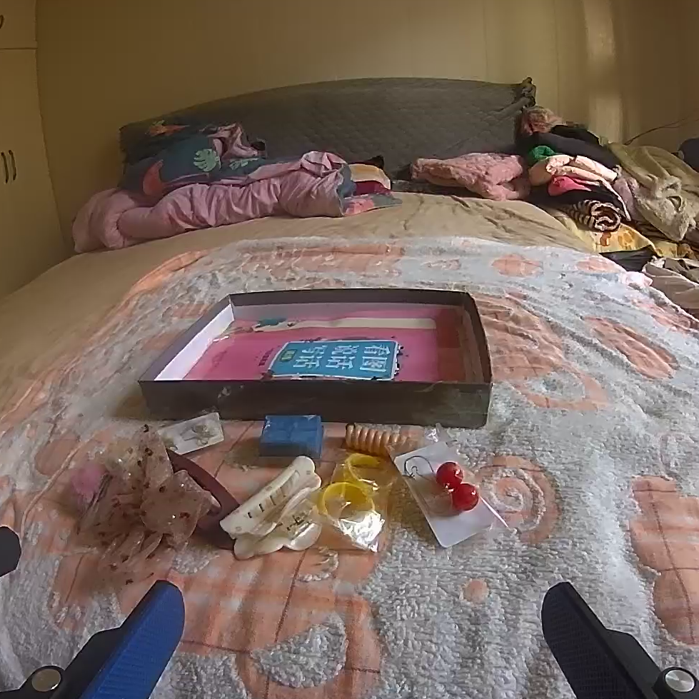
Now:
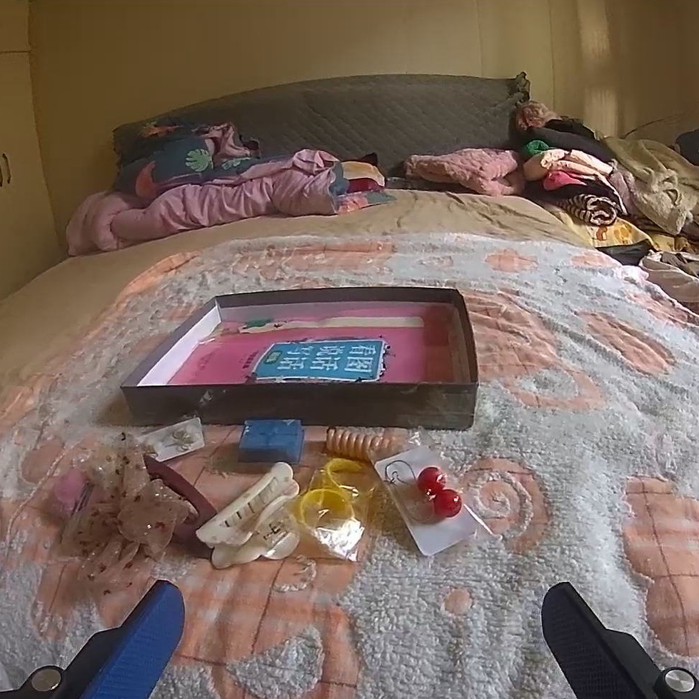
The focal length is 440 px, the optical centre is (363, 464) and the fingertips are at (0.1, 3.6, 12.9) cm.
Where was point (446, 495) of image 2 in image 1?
[464, 489]
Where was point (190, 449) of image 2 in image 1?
[210, 443]
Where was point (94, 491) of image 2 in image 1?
[113, 483]
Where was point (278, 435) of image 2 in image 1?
[298, 430]
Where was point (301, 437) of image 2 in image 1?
[321, 432]
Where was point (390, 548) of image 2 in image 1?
[409, 540]
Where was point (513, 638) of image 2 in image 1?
[529, 626]
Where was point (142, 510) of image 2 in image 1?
[166, 501]
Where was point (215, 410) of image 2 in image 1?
[233, 405]
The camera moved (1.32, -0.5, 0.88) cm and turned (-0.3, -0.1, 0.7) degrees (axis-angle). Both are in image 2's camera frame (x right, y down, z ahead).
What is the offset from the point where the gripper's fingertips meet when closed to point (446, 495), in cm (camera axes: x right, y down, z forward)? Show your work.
In image 1: (464, 489)
Lens distortion: small
Corrected for the turn = (464, 489) rotated by (0.3, 0.1, -0.7) degrees = (465, 485)
Parallax in x = 465 − 446 = 19 px
Pixels from centre = 465 − 363 = 102 px
Depth = (focal length × move right − pixels from centre × move ahead) / parallax = (440 × 1.32 − 102 × 0.88) / 19 = (580.8 − 89.76) / 19 = 491.04 / 19 = 25.8 cm
Right of the camera = (x − centre x) × depth / focal length = (446 − 363) × 25.8 / 440 = 4.9 cm
Down from the camera = (y − centre y) × depth / focal length = (495 − 464) × 25.8 / 440 = 1.8 cm
Offset = (right, down, depth) − fingertips = (4.9, 1.8, 25.8) − (0.1, 3.6, 12.9) = (4.8, -1.8, 12.9) cm
Between the fingers? no
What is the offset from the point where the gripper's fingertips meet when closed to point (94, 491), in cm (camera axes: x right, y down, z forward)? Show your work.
In image 1: (113, 483)
Lens distortion: too large to triangulate
Estimated depth ≈ 28.1 cm
Right of the camera ≈ -19.9 cm
Down from the camera ≈ 2.0 cm
Offset = (right, down, depth) − fingertips = (-19.9, 2.0, 28.1) − (0.1, 3.6, 12.9) = (-20.0, -1.6, 15.2) cm
Between the fingers? no
